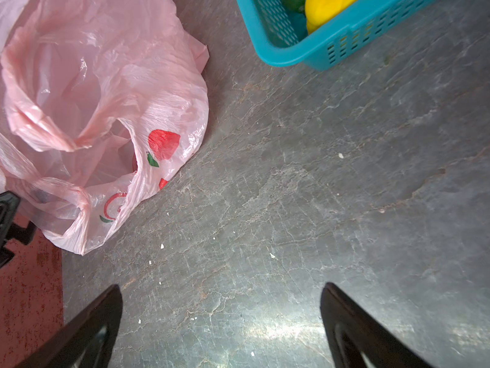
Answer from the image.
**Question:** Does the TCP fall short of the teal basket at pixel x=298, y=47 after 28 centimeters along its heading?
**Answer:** no

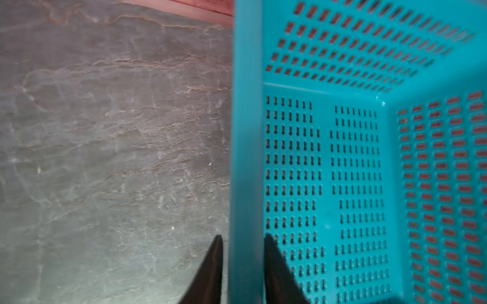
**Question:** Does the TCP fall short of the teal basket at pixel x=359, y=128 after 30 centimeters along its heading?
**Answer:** no

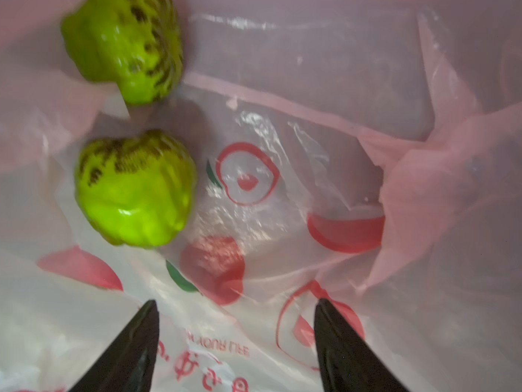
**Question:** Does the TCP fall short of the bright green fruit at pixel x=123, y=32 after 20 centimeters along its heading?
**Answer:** no

